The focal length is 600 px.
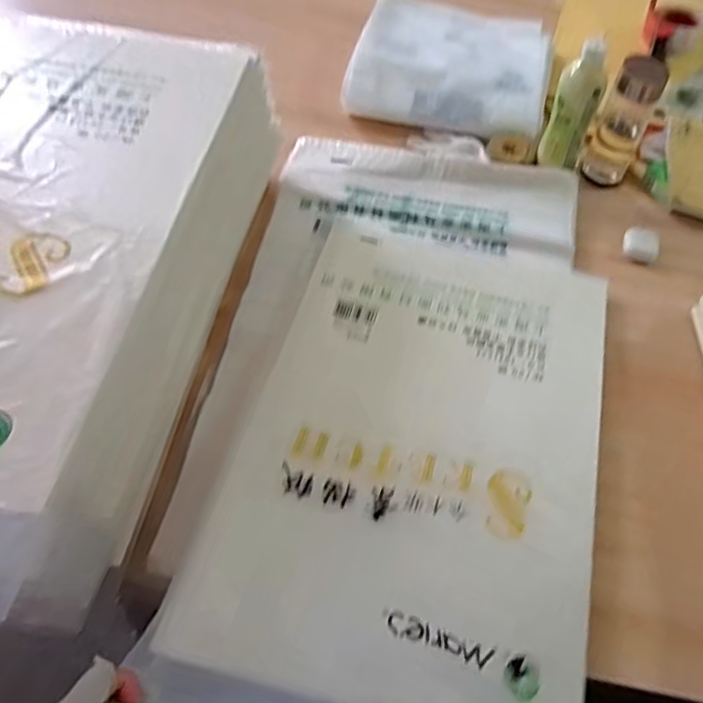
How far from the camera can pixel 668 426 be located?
621mm

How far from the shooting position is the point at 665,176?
0.823 m

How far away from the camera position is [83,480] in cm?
51.4

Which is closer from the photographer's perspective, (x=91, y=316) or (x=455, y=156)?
(x=91, y=316)

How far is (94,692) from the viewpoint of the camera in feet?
1.516

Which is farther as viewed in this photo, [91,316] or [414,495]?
[414,495]

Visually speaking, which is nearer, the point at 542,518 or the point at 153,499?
the point at 542,518

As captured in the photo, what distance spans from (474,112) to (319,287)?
15.04 inches

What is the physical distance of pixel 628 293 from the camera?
76.3cm

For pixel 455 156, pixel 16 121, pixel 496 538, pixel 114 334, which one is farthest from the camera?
pixel 455 156

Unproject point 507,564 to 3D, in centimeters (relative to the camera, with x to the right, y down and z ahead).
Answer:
(15.4, 20.7, 57.7)

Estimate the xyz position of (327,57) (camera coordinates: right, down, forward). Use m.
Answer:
(-0.036, -0.501, 1.011)

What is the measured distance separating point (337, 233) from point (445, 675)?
526mm

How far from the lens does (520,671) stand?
1.740 feet

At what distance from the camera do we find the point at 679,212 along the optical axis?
828mm

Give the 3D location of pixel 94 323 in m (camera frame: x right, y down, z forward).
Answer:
(-0.207, -0.025, 0.540)

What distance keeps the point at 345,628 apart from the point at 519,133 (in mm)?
707

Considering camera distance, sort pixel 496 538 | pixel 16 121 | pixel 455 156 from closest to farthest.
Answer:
pixel 496 538 → pixel 16 121 → pixel 455 156

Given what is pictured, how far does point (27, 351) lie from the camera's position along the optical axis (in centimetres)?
52.9

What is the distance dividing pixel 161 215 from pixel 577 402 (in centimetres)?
48.1

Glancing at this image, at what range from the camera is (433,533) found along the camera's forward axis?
58.8 cm

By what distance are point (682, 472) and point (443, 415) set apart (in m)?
0.264

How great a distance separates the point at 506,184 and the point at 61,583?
2.217ft
